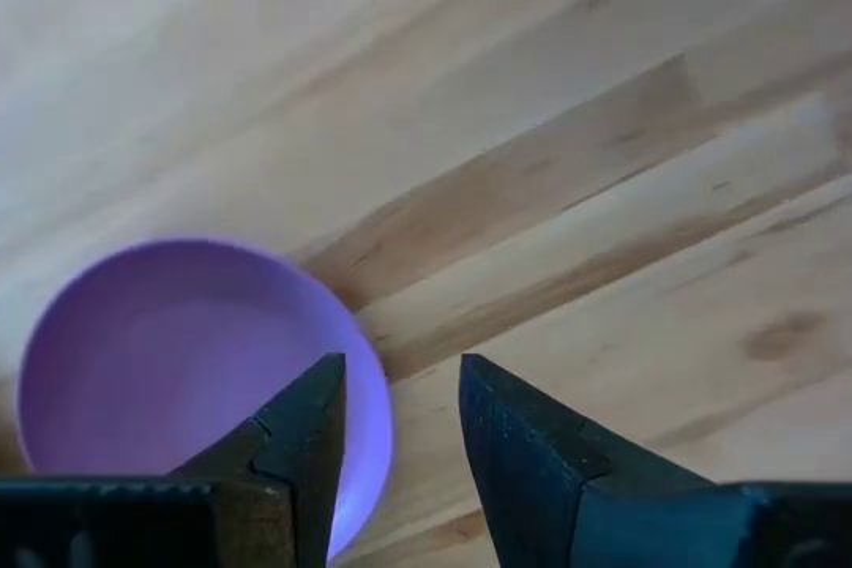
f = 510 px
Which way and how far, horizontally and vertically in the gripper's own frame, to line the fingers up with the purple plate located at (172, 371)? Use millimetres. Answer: Left 116 mm, down 84 mm.
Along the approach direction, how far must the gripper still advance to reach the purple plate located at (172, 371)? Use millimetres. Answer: 152 mm.
